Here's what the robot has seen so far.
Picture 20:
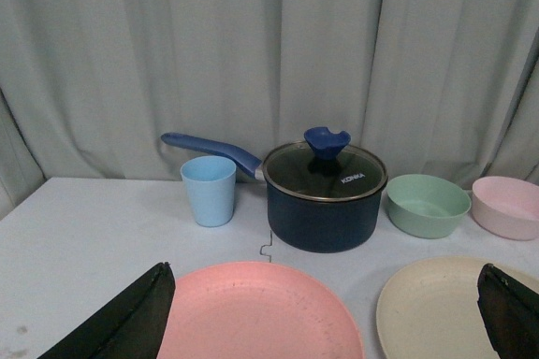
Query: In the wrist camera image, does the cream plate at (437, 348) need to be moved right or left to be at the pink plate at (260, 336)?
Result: left
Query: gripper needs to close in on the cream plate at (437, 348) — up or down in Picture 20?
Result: down
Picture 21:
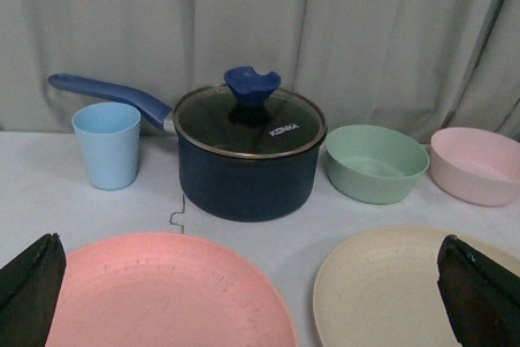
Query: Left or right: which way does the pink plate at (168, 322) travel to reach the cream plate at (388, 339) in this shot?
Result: right
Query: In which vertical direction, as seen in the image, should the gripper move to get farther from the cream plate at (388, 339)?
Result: up
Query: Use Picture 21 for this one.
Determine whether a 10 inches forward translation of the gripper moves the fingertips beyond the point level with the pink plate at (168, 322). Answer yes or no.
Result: yes
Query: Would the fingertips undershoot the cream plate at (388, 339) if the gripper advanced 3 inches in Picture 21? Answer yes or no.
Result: yes
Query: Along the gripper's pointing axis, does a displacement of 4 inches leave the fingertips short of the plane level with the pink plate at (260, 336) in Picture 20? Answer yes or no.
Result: yes
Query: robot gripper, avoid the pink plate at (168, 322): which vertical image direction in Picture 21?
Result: up
